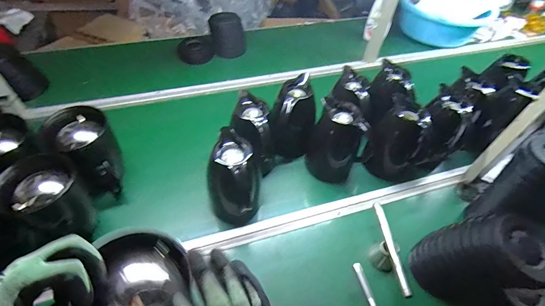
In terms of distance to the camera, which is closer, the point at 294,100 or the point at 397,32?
the point at 294,100

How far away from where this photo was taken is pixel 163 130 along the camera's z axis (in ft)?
3.070

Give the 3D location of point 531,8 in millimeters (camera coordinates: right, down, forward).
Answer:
(1364, -759, 1557)

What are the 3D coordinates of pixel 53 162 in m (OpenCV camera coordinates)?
(-0.440, 0.019, 0.595)

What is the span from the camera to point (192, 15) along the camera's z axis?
5.496ft

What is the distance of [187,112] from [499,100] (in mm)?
926

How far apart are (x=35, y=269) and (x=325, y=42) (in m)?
1.255

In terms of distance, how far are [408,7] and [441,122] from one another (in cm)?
77.1

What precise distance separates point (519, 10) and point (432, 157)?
1.486 meters

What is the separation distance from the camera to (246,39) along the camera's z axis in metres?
1.138

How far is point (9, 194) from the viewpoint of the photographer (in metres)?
0.546

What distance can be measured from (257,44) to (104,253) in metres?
1.003

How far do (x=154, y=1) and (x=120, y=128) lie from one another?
110.3 centimetres

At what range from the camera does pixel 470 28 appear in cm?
123.6

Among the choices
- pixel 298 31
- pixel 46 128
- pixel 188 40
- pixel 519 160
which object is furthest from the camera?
pixel 298 31

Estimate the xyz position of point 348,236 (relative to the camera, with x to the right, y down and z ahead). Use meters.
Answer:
(0.183, 0.202, 0.716)

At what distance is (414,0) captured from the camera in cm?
129.9

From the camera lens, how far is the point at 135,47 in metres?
1.187

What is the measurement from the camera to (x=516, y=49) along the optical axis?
131.4 centimetres

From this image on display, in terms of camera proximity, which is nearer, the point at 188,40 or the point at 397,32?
the point at 188,40

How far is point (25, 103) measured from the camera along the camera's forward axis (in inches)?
36.98

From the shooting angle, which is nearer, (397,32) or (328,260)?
(328,260)

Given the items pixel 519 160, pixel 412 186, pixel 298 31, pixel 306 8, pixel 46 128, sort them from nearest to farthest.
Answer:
pixel 519 160 < pixel 46 128 < pixel 412 186 < pixel 298 31 < pixel 306 8
